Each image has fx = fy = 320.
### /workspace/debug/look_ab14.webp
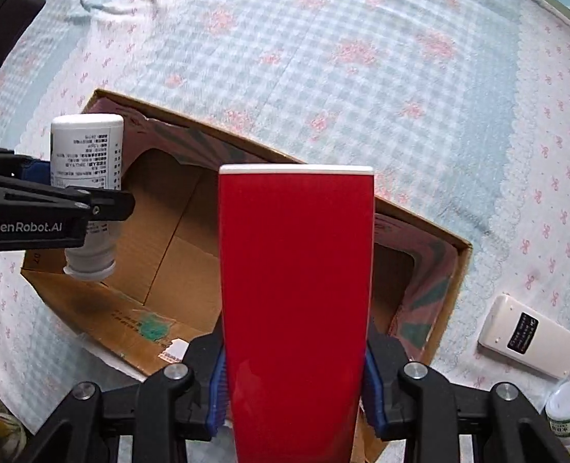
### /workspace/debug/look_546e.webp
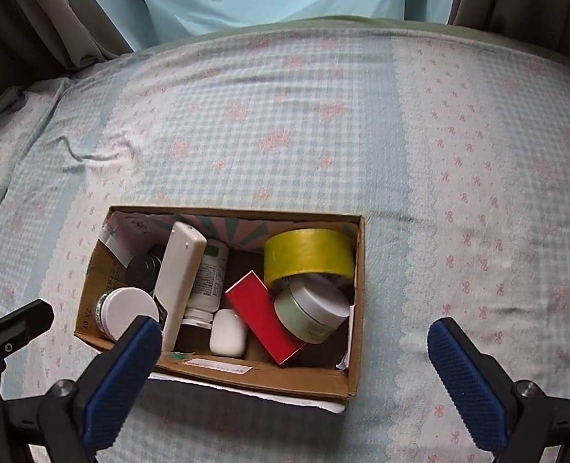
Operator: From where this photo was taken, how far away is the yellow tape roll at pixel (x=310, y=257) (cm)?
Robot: 29.5 cm
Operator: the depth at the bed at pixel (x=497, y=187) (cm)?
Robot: 38.6 cm
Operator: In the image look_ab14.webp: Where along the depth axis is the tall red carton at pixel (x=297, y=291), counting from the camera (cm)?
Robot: 8.6 cm
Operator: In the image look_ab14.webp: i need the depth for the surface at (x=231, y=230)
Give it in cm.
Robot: 8.5 cm
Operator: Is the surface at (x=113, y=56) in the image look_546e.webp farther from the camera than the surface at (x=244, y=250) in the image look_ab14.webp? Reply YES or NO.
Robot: YES
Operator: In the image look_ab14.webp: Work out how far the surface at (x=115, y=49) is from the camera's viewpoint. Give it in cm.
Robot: 34.8 cm
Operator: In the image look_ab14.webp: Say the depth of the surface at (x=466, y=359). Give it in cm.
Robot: 27.0 cm
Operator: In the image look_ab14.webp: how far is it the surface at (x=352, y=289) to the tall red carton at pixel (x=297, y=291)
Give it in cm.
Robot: 1.5 cm
